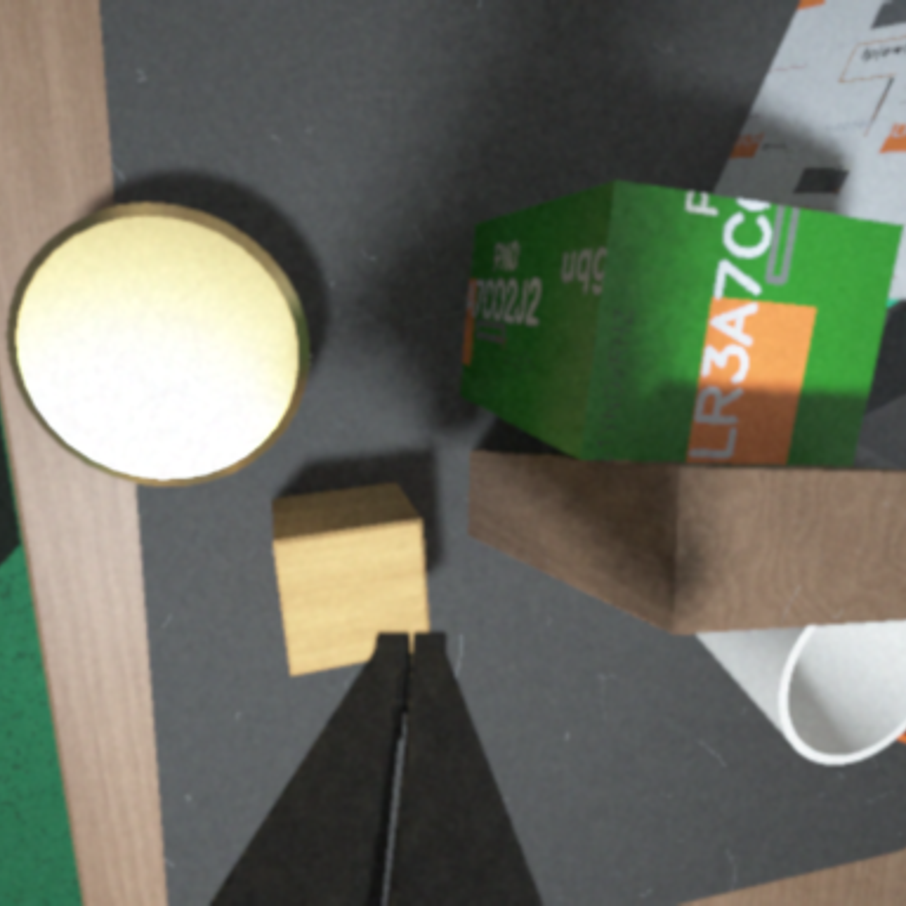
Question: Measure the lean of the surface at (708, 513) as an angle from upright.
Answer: about 79°

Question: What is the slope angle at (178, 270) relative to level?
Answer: about 0°

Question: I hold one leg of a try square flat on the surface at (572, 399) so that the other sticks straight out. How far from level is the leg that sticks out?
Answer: about 0°

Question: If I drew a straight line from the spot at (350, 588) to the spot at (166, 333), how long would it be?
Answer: about 9.7cm

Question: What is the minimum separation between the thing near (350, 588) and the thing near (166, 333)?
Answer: about 2.2cm

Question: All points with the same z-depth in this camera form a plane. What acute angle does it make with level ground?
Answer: about 20°

